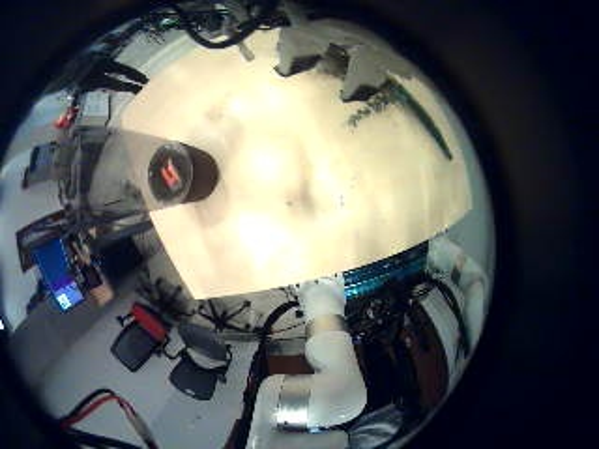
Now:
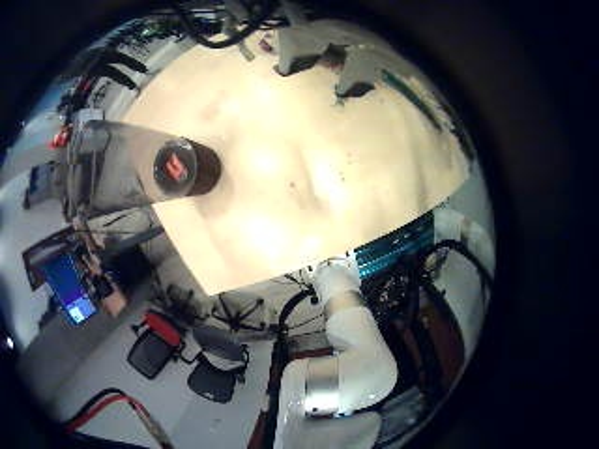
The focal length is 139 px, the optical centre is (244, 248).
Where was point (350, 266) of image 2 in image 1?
[337, 287]
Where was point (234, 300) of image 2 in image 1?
[221, 300]
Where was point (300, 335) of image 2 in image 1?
[284, 340]
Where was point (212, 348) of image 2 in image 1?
[196, 347]
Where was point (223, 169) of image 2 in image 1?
[221, 175]
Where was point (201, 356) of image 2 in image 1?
[184, 353]
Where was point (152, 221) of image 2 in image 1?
[146, 215]
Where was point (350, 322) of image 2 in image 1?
[328, 345]
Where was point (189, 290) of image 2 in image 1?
[178, 286]
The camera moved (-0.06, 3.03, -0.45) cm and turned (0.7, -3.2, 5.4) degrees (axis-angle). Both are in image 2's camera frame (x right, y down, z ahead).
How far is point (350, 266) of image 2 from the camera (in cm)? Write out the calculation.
Same point in image 1: (337, 287)
Lens distortion: too large to triangulate
Estimated depth ≈ 31.1 cm
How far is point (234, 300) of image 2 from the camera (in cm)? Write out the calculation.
Same point in image 1: (221, 300)
Lens distortion: small
Corrected for the turn = (221, 300) rotated by (-0.7, 3.2, -5.4) degrees = (234, 303)
Parallax in y = 303 - 300 = 3 px, too small to triangulate
Estimated depth ≈ 151.2 cm
